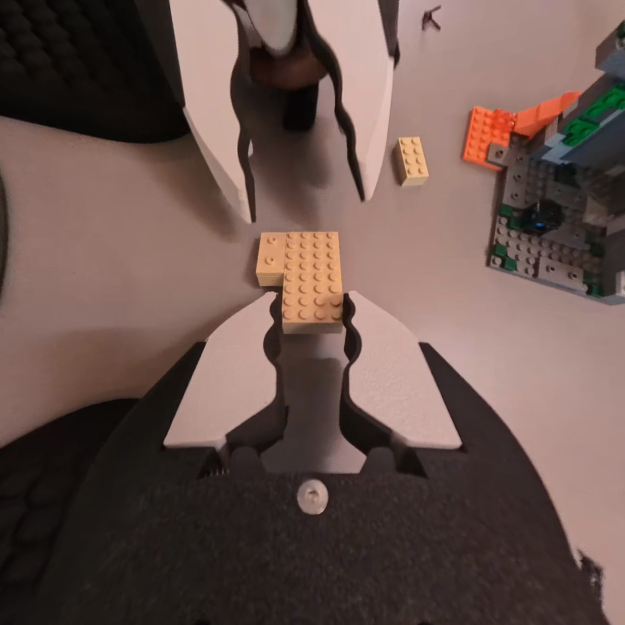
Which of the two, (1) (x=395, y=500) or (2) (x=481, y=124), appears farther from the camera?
(2) (x=481, y=124)

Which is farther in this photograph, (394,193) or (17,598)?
(394,193)

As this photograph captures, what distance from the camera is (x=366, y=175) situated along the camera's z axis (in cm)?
12.8

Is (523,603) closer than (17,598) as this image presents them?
Yes

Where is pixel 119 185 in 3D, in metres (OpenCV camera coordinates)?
(-0.127, -0.084, 0.172)

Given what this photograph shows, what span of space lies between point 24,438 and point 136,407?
0.12 metres

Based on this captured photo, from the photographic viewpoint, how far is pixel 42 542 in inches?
4.59

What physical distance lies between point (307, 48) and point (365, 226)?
104 mm

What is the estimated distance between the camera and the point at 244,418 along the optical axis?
6.7cm

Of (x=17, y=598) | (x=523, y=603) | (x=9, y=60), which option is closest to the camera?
(x=523, y=603)

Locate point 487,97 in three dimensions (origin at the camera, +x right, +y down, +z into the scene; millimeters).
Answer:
(143, -176, 214)

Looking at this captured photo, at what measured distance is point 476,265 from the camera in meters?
0.18

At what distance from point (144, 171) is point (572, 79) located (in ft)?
1.17

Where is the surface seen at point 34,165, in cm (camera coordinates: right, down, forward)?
(-17.9, -9.5, 16.9)

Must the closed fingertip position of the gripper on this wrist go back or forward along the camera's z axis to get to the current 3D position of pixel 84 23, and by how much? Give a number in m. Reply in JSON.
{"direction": "forward", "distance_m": 0.025}

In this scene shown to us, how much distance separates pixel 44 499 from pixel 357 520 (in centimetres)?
15.7

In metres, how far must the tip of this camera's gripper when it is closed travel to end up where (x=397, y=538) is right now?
0.11

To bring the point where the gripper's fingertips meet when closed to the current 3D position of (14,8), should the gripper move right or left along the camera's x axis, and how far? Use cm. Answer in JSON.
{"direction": "left", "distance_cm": 19.0}

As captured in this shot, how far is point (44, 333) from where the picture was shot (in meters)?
0.15

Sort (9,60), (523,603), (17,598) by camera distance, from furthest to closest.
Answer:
(9,60), (17,598), (523,603)

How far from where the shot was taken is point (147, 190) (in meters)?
0.17

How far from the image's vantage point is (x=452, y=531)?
45 millimetres

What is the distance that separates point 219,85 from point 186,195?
0.256 feet

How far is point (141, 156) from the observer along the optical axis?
0.581 feet

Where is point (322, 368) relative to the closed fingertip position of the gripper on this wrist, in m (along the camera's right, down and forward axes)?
(0.006, 0.043, 0.018)

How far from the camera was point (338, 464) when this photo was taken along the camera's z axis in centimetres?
15.2

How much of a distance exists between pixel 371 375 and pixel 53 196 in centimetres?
22.2
